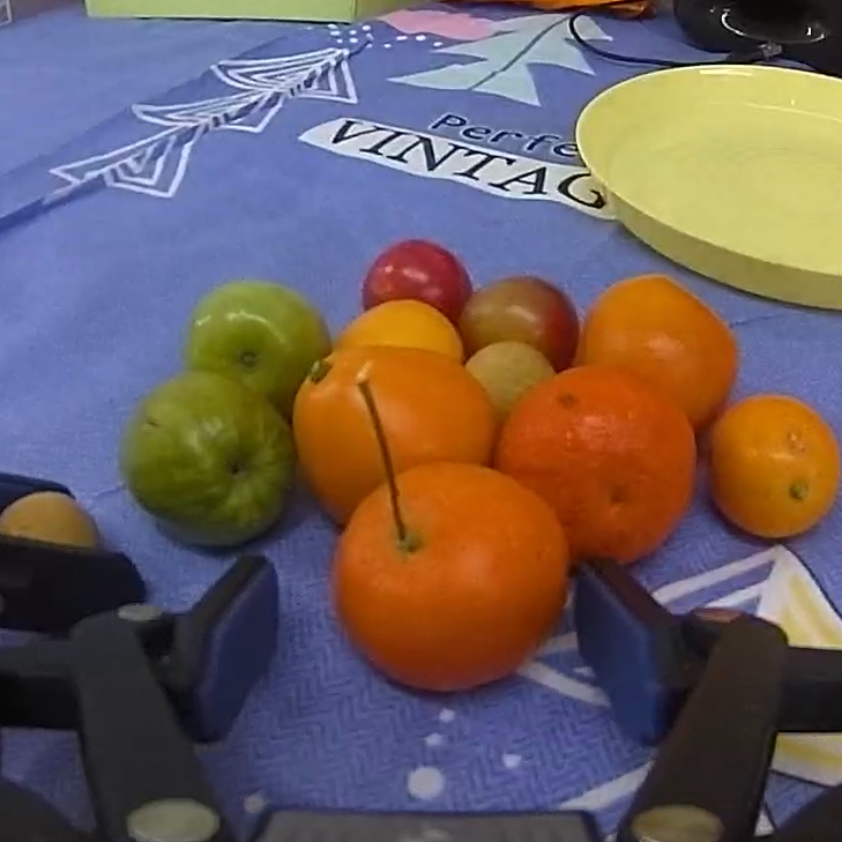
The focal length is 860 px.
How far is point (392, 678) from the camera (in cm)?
15.1
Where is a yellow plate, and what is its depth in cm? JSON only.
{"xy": [802, 187], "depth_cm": 32.1}
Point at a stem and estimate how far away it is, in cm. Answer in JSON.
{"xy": [403, 536], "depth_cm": 14.0}
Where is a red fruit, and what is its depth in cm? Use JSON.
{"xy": [416, 270], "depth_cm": 24.3}
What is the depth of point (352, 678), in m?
0.152
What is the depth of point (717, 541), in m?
0.178
